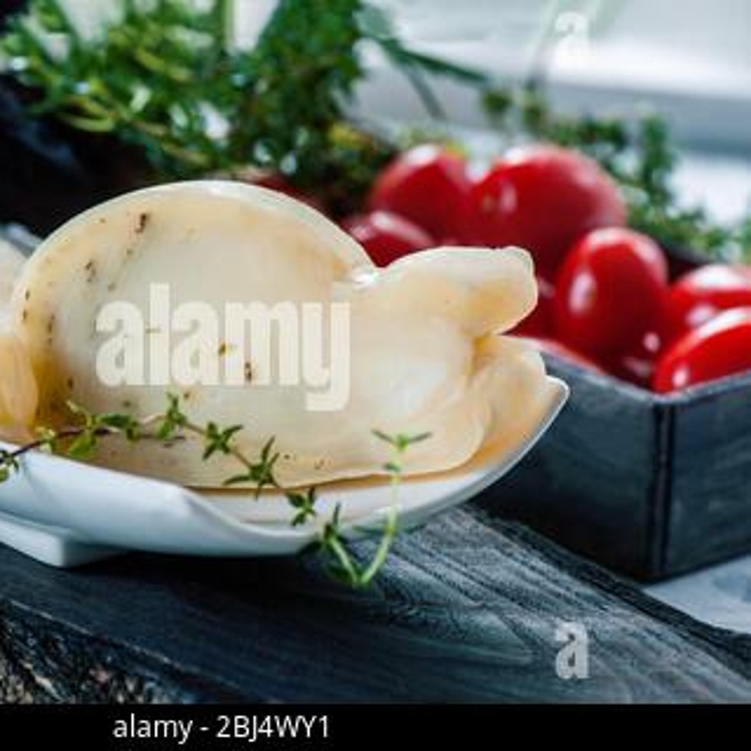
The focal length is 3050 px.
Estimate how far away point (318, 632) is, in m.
0.595
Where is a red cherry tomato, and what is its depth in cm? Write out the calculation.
Location: (543, 203)
Edges: (465, 214), (618, 193)
Size in the image = sqrt((618 - 465)**2 + (214 - 193)**2) = 154 px
Physical size ~ 4.1 cm
Distance = focal length * physical size / size in the image = 3050 * 4.1 / 154 = 81.2 cm
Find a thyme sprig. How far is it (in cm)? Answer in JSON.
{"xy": [219, 447], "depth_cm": 58.8}
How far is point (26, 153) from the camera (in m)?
0.794
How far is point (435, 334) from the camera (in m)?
0.595
